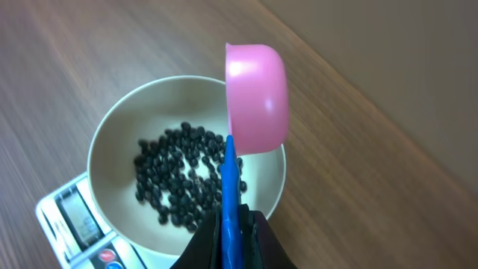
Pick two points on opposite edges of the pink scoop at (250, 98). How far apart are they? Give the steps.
Actual size ~ 3.1 cm
Opposite edges: (227, 100), (287, 96)
Size in pixels = sqrt((287 - 227)**2 + (100 - 96)**2) = 60 px
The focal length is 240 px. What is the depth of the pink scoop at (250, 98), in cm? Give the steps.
Depth = focal length * actual size / size in pixels = 240 * 3.1 / 60 = 12.4 cm
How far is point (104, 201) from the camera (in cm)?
19.1
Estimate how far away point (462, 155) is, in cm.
34.7
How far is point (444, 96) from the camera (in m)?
0.327
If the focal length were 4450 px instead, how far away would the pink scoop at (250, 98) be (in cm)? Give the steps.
Depth = focal length * actual size / size in pixels = 4450 * 3.1 / 60 = 229.9 cm
